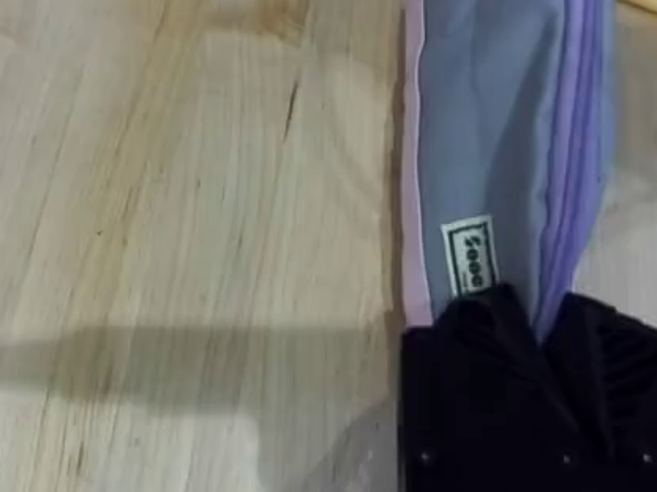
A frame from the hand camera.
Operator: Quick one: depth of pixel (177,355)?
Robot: 24.5 cm from the camera.
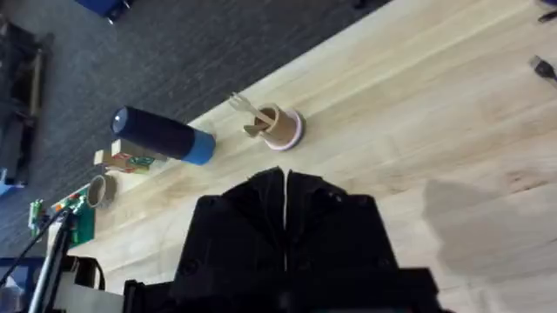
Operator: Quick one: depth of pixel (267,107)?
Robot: 54.5 cm from the camera.
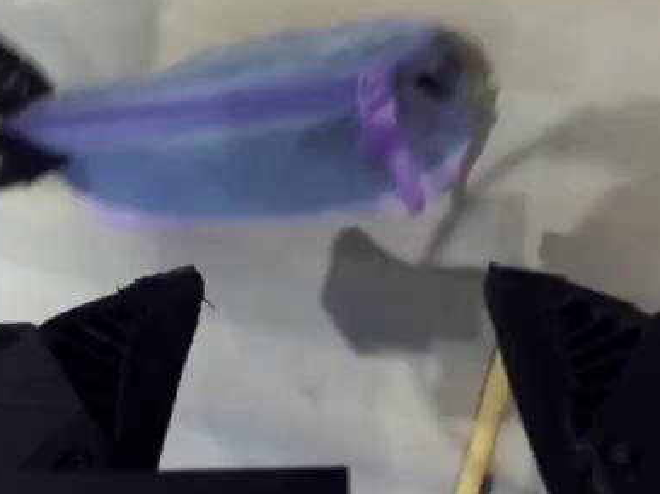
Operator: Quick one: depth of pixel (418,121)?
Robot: 23.7 cm from the camera.
